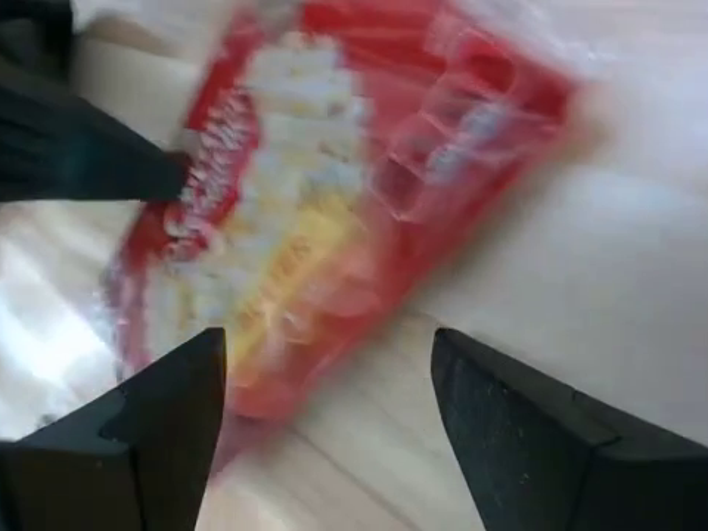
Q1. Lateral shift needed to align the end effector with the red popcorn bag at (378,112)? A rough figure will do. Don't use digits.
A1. fourteen millimetres right

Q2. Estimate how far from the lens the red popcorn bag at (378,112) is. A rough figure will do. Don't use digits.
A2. one hundred twenty-three millimetres

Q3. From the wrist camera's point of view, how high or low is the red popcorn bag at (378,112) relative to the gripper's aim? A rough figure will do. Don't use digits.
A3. fifty millimetres up

